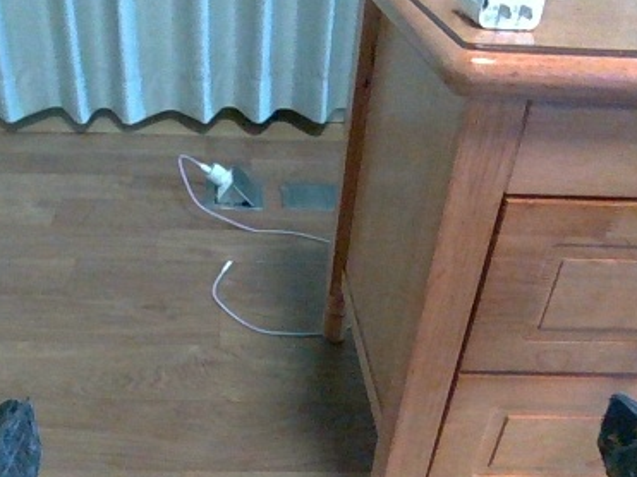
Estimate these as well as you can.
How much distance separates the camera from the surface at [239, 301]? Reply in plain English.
Around 41.4 in.
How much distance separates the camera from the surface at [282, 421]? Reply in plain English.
Around 33.0 in.
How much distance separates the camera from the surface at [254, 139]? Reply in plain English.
Around 64.4 in.
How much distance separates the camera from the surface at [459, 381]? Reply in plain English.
Around 21.1 in.
